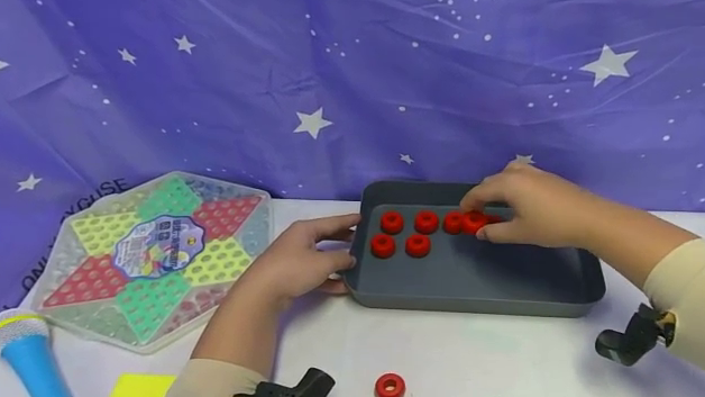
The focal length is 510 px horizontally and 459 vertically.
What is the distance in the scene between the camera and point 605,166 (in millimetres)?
559

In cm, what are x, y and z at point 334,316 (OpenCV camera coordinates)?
(-1.8, 14.1, 55.3)

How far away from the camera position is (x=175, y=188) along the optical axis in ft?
2.352

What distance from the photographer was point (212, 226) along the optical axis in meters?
0.649

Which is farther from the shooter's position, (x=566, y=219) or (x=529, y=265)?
(x=529, y=265)

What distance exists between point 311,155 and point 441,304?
0.815ft

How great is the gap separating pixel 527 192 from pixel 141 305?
426 mm

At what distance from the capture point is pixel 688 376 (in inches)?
17.66

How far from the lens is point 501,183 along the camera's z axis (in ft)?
1.586

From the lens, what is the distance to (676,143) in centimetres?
51.5

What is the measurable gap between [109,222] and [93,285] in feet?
0.335

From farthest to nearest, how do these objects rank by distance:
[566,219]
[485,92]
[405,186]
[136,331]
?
[405,186], [136,331], [485,92], [566,219]

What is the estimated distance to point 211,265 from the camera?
1.968 feet

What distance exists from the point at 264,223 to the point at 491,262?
0.283m

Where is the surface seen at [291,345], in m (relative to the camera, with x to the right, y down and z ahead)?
(-0.062, 0.169, 0.532)

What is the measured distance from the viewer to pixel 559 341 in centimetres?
49.6

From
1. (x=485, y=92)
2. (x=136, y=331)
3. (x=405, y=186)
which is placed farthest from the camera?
(x=405, y=186)

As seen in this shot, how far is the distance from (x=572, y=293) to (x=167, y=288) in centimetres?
44.3

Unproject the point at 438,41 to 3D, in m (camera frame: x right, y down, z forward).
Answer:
(0.076, -0.152, 0.452)

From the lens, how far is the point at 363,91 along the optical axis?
0.535 metres

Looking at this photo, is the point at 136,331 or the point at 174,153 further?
the point at 174,153

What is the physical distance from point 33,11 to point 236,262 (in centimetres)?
34.0
